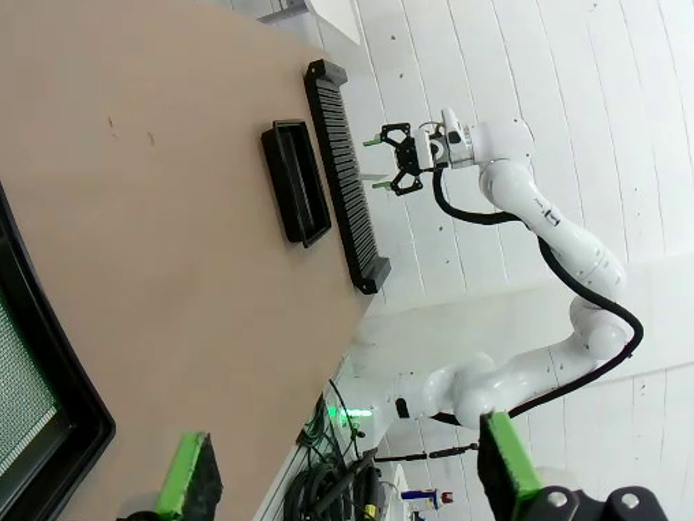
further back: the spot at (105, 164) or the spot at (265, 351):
the spot at (265, 351)
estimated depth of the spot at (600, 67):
182 centimetres
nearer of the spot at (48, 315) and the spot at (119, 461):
the spot at (48, 315)
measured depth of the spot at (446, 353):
219 centimetres
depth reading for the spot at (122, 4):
41 centimetres
